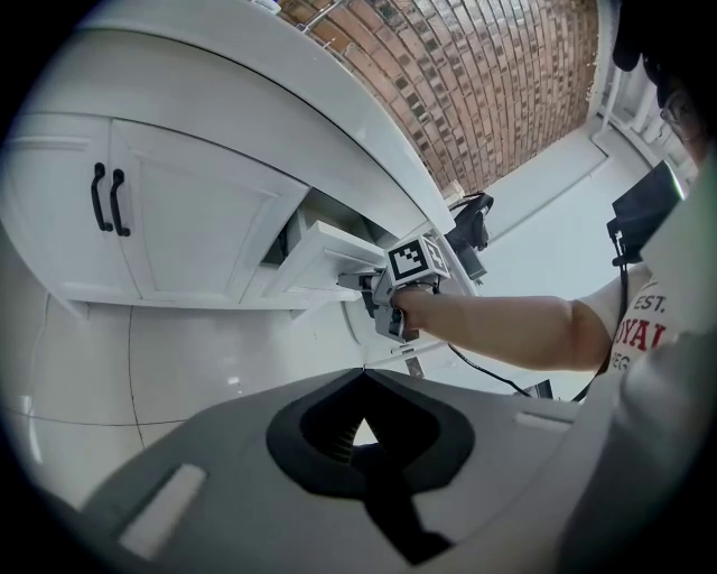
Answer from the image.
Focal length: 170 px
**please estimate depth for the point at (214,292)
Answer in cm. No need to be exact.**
36 centimeters

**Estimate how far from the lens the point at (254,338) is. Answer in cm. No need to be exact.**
62 centimeters

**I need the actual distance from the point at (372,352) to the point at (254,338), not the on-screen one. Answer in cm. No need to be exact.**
75 centimeters

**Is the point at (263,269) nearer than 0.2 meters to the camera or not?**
No

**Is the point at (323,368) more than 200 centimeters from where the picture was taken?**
No

